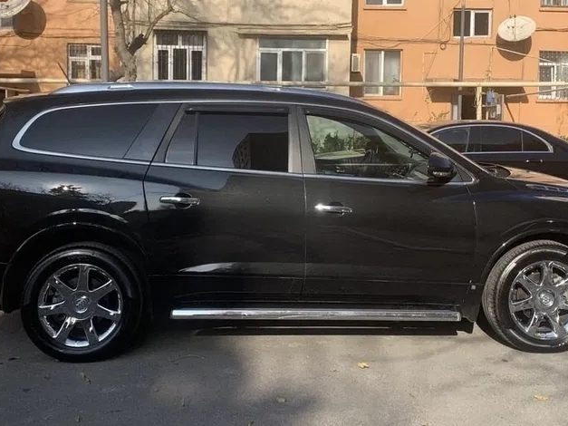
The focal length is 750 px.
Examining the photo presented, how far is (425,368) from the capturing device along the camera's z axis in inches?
198

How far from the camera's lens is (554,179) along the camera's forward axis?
19.1 feet

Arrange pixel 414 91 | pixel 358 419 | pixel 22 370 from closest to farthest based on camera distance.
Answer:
1. pixel 358 419
2. pixel 22 370
3. pixel 414 91

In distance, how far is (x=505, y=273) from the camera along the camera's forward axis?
17.2 feet

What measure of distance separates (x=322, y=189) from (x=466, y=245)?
107 cm

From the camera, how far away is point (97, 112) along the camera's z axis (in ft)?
17.2

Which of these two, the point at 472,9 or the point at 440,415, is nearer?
the point at 440,415

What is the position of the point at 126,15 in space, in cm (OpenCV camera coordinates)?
(-470, -587, 2247)

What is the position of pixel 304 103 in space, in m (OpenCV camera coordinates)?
(0.15, -0.77, 5.28)

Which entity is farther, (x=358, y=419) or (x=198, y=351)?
(x=198, y=351)

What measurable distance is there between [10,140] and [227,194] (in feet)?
5.05

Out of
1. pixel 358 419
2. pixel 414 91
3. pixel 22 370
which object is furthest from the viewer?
pixel 414 91

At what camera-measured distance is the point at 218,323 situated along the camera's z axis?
5.99m

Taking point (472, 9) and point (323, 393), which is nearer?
point (323, 393)

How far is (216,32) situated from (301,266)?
62.7 ft

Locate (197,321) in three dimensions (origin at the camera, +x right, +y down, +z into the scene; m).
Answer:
(-0.70, 0.87, 6.02)

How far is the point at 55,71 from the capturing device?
955 inches

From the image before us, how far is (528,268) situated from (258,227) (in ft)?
6.30

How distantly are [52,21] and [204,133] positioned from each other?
20.9 meters

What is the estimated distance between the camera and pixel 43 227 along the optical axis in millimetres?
5013

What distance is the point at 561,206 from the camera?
5254mm

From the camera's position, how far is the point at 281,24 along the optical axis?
2310 cm

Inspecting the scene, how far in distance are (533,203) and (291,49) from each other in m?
18.9
